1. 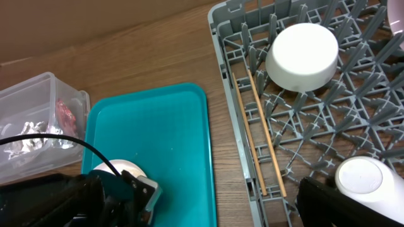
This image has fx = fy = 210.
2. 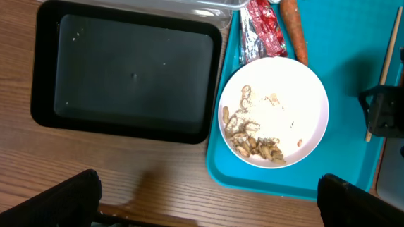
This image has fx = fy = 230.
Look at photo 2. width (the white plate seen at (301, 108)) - 18.5 centimeters
